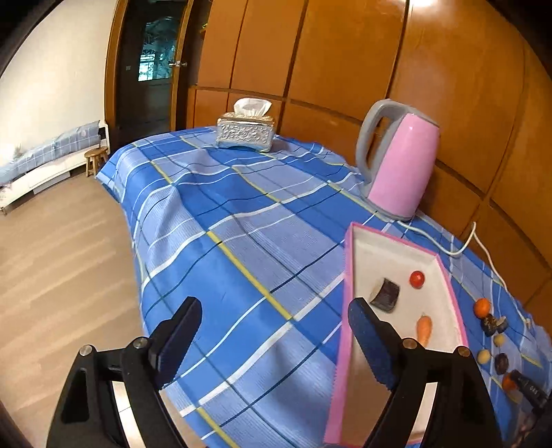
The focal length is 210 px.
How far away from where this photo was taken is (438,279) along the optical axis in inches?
10.64

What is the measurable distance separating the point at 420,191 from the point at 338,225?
0.221 meters

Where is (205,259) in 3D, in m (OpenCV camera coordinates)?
(-0.086, 0.025, 0.254)

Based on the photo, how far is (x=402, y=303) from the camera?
24.0cm

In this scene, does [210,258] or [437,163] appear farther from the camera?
[437,163]

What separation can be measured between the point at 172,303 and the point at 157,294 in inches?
1.02

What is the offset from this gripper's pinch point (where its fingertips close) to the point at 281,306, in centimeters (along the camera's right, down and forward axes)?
(0.7, 3.6, 8.6)

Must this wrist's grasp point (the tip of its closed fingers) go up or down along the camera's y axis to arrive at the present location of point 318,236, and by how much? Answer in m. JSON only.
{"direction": "up", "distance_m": 0.041}

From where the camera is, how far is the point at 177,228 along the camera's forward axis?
290mm

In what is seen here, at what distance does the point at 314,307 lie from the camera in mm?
222

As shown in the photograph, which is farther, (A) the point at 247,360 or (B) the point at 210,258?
(B) the point at 210,258

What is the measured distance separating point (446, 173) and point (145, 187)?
73.8 cm

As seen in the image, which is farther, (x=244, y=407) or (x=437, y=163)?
(x=437, y=163)

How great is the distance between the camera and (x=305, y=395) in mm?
160

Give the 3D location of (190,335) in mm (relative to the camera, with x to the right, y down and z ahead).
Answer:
(-41, 47, 91)

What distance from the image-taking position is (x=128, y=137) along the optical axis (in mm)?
2687

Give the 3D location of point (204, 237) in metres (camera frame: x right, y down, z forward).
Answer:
(-0.094, -0.003, 0.277)

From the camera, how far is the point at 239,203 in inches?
13.80

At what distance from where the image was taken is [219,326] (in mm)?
217

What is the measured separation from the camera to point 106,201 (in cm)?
109.4

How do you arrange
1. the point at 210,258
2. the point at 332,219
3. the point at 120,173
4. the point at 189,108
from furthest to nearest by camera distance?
1. the point at 189,108
2. the point at 120,173
3. the point at 332,219
4. the point at 210,258

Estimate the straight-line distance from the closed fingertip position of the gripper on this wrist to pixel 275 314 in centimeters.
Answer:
8.9

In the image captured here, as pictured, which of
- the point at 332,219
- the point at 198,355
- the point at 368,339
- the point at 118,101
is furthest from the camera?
the point at 118,101

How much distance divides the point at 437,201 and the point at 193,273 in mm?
621

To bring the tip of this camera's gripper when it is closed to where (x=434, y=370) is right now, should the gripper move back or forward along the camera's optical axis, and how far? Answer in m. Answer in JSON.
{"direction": "back", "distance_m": 0.079}

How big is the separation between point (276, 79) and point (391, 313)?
85.2 centimetres
